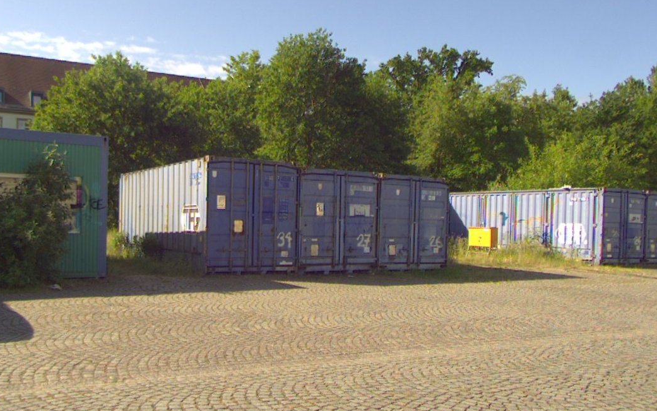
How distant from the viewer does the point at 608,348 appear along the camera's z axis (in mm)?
8085

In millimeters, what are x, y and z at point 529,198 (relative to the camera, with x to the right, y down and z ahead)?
(7442, -236, 24825)

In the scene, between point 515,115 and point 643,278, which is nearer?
point 643,278

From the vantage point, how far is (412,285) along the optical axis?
1350 centimetres

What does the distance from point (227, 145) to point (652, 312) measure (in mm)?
27531

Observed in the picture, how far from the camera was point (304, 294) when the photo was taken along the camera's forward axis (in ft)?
37.1

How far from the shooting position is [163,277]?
42.3 ft

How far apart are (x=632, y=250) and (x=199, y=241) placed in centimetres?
1684

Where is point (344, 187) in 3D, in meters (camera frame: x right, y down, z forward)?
(0.39, -0.45, 16.41)

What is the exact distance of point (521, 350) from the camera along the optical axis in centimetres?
759

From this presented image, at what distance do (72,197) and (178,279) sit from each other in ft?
9.42

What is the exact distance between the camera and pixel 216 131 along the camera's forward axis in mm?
38163

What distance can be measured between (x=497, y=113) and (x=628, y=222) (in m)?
28.7

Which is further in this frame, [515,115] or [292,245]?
[515,115]

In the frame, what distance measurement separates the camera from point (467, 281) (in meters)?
14.7

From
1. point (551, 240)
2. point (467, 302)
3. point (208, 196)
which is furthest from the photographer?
point (551, 240)

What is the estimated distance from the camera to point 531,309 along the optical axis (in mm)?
11362

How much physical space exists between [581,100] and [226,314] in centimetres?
6730

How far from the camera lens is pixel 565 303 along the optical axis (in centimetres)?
1211

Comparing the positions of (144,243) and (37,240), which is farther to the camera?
(144,243)

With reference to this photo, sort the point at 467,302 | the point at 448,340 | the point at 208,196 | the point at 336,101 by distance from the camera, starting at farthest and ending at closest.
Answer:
1. the point at 336,101
2. the point at 208,196
3. the point at 467,302
4. the point at 448,340

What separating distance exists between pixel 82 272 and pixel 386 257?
26.8 ft

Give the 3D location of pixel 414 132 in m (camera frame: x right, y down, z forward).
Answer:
(6.98, -5.81, 53.41)
